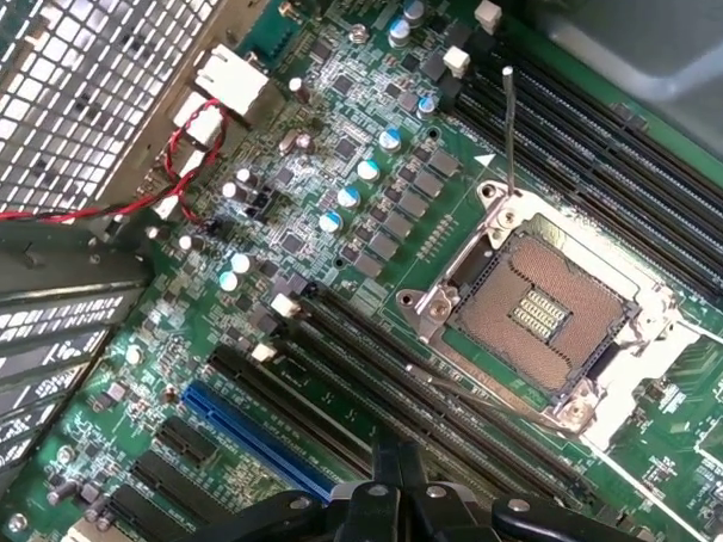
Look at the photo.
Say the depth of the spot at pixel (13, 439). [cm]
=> ~19.3 centimeters
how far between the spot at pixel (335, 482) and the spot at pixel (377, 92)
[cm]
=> ~17.0 centimeters
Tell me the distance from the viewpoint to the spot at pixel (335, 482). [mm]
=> ~206 millimeters
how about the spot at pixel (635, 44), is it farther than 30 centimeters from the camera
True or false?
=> False
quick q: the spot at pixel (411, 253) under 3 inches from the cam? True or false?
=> False
